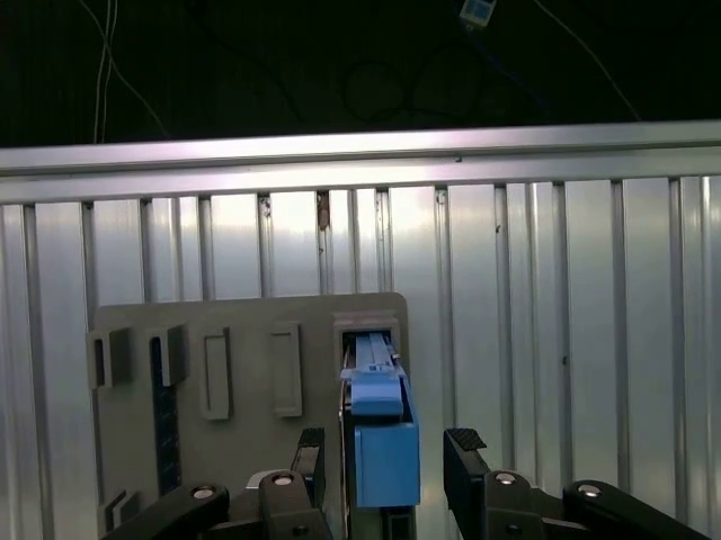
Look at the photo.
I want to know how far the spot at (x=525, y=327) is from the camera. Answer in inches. 12.1 inches
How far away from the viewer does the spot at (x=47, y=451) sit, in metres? 0.306 metres
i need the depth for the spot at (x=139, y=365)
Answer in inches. 11.6 inches
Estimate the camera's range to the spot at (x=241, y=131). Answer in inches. 45.2 inches
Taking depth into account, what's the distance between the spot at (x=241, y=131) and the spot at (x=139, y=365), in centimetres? 96.8 centimetres
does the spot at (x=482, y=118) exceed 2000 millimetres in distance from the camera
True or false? false
